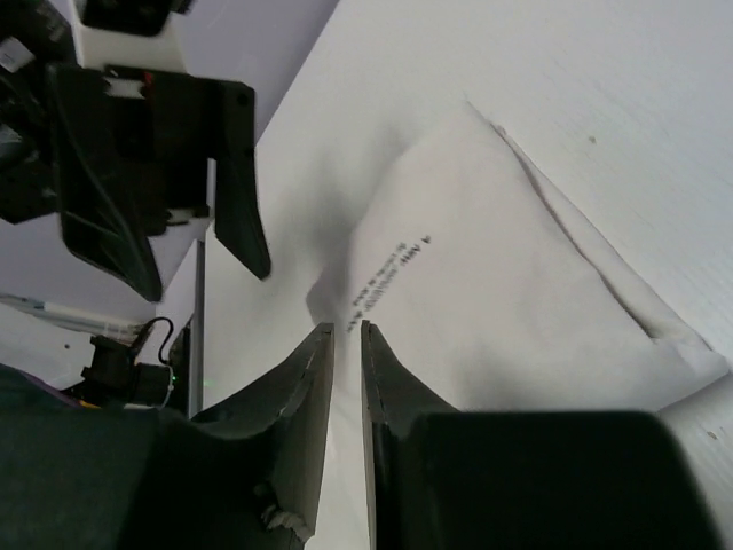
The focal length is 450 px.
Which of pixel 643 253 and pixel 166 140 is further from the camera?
pixel 166 140

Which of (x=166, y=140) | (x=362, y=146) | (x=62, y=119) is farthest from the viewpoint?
(x=362, y=146)

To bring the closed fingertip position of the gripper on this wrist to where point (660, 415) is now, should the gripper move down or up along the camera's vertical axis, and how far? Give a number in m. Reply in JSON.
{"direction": "down", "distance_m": 0.036}

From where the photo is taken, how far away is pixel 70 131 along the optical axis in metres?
0.225

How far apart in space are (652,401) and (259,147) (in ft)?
2.219

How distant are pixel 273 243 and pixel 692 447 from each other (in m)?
0.472

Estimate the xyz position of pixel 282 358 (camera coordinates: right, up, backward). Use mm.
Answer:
(-85, -76, -450)

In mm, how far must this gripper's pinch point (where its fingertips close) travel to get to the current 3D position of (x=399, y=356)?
110

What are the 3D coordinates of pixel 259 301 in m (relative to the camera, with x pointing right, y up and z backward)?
(-0.130, -0.024, -0.541)

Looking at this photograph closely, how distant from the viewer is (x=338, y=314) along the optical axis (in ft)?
1.041

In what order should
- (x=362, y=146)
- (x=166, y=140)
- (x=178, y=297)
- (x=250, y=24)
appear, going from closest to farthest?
(x=166, y=140)
(x=362, y=146)
(x=250, y=24)
(x=178, y=297)

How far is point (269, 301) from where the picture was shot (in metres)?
0.515

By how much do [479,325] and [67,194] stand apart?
0.749 feet

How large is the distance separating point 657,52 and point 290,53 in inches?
22.63

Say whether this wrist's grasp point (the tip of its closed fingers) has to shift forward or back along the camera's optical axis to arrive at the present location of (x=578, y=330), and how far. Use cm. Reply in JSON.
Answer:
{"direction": "forward", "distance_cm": 5.0}

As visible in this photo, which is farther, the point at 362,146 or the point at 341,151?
the point at 341,151

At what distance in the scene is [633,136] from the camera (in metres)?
0.218

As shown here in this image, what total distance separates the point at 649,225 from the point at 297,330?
31.9cm

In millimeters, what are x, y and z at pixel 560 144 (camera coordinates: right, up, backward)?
(109, 77, -251)

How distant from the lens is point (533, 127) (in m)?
0.270

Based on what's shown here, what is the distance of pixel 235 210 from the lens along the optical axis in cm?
27.1

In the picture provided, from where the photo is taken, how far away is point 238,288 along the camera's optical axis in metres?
0.614

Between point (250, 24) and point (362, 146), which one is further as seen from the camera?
point (250, 24)

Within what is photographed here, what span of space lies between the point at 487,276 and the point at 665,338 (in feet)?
0.269

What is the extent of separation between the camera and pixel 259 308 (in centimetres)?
53.5

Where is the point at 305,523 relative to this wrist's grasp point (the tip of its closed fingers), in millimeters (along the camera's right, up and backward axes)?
(-6, -30, 63)

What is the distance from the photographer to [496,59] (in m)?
0.315
